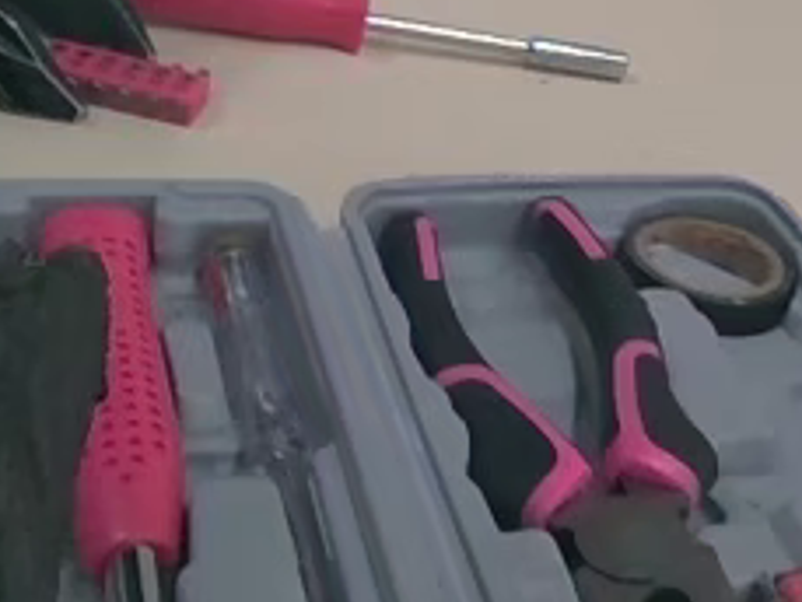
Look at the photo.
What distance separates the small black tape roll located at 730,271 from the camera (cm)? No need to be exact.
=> 34 centimeters
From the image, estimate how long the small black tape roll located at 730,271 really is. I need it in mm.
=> 42 millimeters
